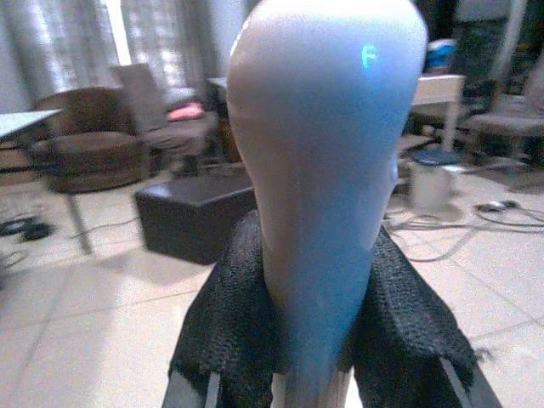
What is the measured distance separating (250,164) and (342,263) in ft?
0.072

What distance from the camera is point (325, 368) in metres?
0.068

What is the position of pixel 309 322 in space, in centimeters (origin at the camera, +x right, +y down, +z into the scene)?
(0.6, 2.1, 6.2)

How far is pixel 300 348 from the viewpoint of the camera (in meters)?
0.065

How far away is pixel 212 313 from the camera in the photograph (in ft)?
0.191

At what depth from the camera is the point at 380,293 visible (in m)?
0.062

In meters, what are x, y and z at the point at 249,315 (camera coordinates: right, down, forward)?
(-0.004, 0.018, 0.058)

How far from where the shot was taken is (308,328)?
6.2cm

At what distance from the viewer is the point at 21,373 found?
970 millimetres

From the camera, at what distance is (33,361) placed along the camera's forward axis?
1.001m

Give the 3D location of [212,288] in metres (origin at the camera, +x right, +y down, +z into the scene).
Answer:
(-0.012, 0.016, 0.065)

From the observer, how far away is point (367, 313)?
2.48 inches

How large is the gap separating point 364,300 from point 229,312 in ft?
0.081

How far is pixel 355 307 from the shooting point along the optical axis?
6.2 centimetres

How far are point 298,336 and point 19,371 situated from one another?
124.8 cm

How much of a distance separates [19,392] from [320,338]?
3.941 ft

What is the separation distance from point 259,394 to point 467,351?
3.4 cm
